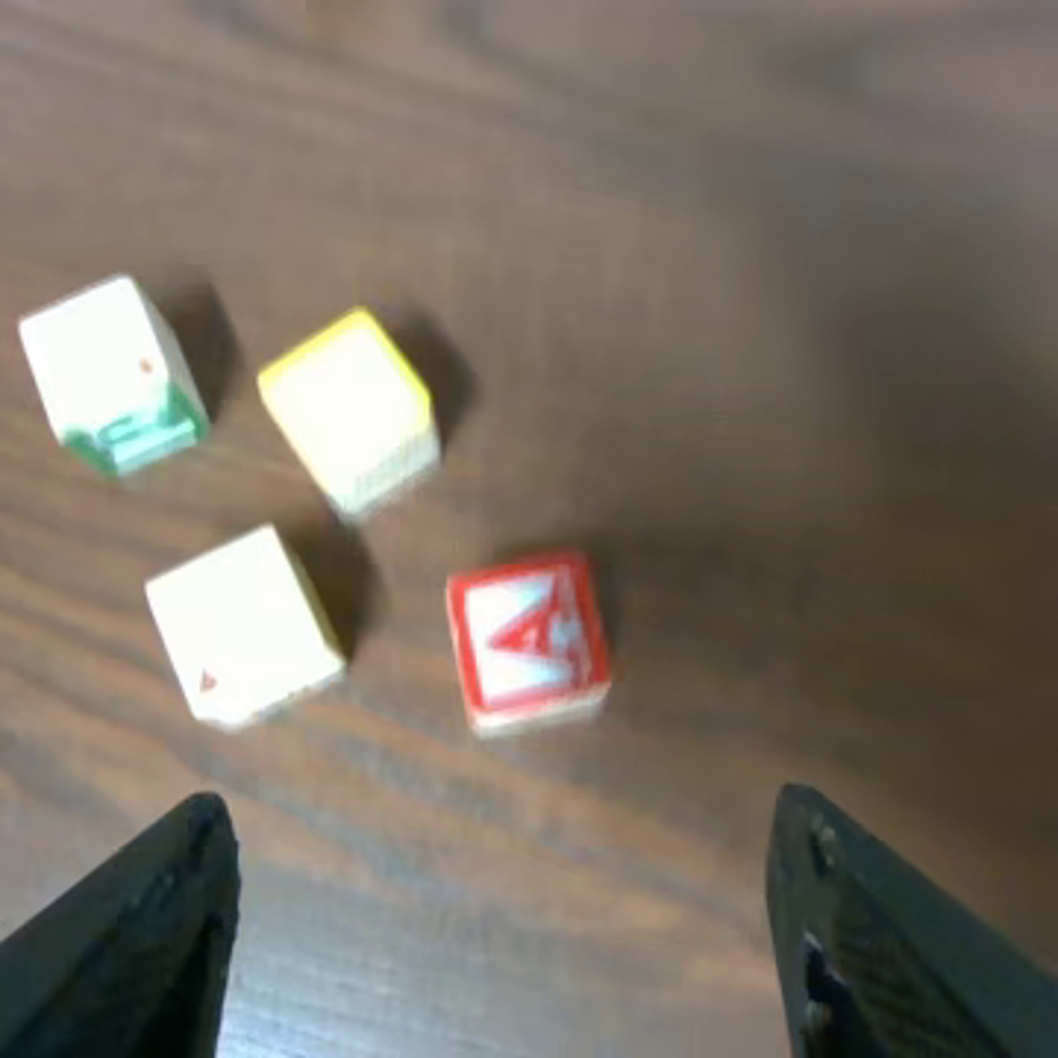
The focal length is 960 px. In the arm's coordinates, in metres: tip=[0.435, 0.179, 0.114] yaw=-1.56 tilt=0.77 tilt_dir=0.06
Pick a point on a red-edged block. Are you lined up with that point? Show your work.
Red-edged block: pixel (524, 612)
Going straight down, the gripper lands at: (514, 867)
Offset right in the picture ≈ 0.004 m
Offset up in the picture ≈ 0.050 m
Picture right, in the arm's axes = (cos(yaw), sin(yaw)) = (cos(-1.56), sin(-1.56)) = (0.011, -1.000)
Picture up, in the arm's axes = (-sin(yaw), cos(yaw)) = (1.000, 0.011)
Move = offset right * picture right + offset up * picture up = 0.004 * (0.011, -1.000) + 0.050 * (1.000, 0.011) = (0.050, -0.003) m
New position = tip + move = (0.435, 0.179) + (0.050, -0.003) = (0.485, 0.176) m
Distance to move = sqrt(0.050^2 + (-0.003)^2) = 0.050 m
Lined up (within 0.02 m)? 0.050 >= 0.02, so no
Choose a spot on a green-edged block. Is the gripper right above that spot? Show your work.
Green-edged block: pixel (157, 430)
Going straight down, the gripper lands at: (514, 867)
Offset right in the picture ≈ -0.087 m
Offset up in the picture ≈ 0.100 m
Picture right, in the arm's axes = (cos(yaw), sin(yaw)) = (cos(-1.56), sin(-1.56)) = (0.011, -1.000)
Picture up, in the arm's axes = (-sin(yaw), cos(yaw)) = (1.000, 0.011)
Move = offset right * picture right + offset up * picture up = -0.087 * (0.011, -1.000) + 0.100 * (1.000, 0.011) = (0.099, 0.088) m
New position = tip + move = (0.435, 0.179) + (0.099, 0.088) = (0.534, 0.267) m
Distance to move = sqrt(0.099^2 + 0.088^2) = 0.132 m
Lined up (within 0.02 m)? 0.132 >= 0.02, so no
